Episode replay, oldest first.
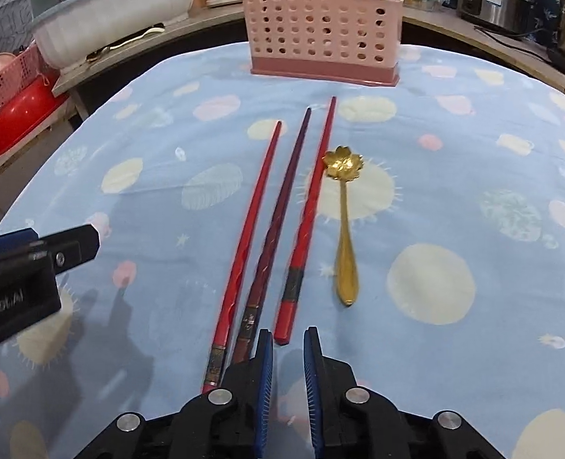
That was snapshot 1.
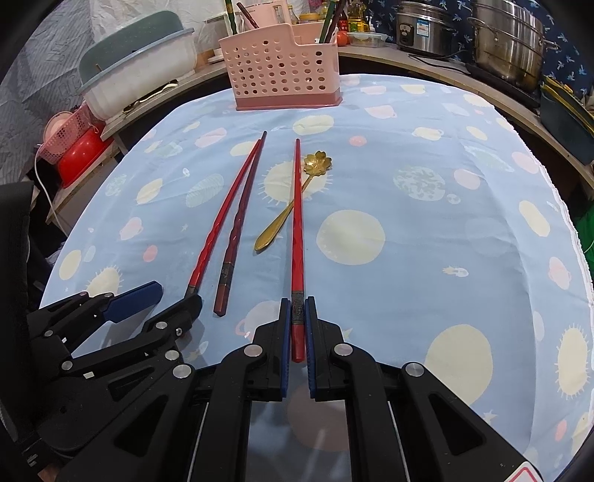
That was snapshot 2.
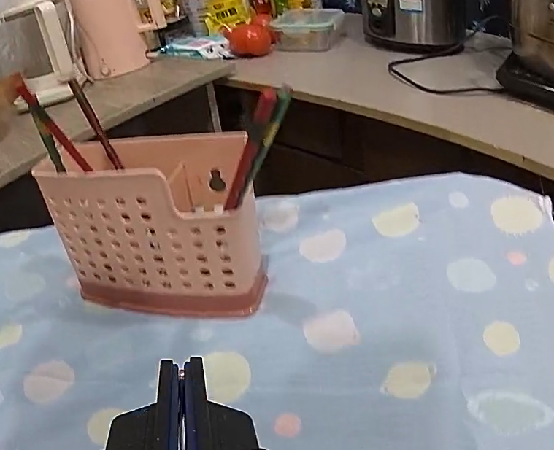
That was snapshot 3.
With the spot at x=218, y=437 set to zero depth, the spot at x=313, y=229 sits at 38.3 cm.
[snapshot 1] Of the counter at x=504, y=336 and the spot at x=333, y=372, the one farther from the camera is the counter at x=504, y=336.
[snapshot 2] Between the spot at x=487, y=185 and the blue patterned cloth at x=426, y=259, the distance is 12.6 cm.
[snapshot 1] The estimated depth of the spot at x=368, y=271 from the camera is 15.4 cm.
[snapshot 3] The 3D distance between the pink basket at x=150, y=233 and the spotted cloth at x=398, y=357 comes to 22.3 cm.
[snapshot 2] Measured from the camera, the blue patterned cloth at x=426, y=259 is 14.5 cm away.
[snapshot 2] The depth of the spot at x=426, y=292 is 13.3 cm.
